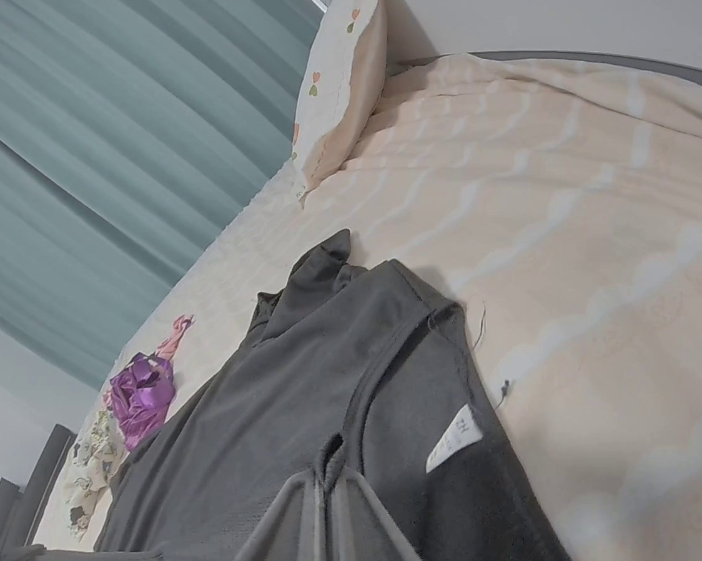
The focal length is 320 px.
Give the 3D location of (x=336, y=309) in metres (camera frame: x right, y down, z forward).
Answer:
(-0.011, 0.023, 0.254)

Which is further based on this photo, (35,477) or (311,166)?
(35,477)

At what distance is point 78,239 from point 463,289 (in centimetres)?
214.5

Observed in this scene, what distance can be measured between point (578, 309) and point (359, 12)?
1.749ft

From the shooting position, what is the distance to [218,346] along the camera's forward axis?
0.451 meters

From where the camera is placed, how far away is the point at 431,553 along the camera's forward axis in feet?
0.358

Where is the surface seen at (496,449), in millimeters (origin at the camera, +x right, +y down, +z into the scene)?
(65, 72, 125)

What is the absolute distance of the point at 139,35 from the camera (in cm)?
107.8

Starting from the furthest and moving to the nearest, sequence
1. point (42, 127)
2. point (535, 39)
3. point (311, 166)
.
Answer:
point (42, 127)
point (311, 166)
point (535, 39)

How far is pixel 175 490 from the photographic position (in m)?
0.274

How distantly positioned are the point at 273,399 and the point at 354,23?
21.68 inches

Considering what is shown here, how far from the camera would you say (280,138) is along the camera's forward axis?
4.832 ft

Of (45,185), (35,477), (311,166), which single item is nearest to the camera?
(311,166)

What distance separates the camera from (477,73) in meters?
0.379

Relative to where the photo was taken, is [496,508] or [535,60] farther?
[535,60]

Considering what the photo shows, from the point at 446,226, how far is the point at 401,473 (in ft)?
0.614

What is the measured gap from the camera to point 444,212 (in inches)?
10.85

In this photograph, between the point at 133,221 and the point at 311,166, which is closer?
the point at 311,166

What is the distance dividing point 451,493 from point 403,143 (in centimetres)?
42.9

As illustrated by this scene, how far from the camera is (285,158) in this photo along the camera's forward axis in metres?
1.524

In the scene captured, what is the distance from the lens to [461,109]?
1.242 ft

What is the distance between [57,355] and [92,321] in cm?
68.9

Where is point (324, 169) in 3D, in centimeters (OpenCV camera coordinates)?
(-4.5, -19.8, 56.3)
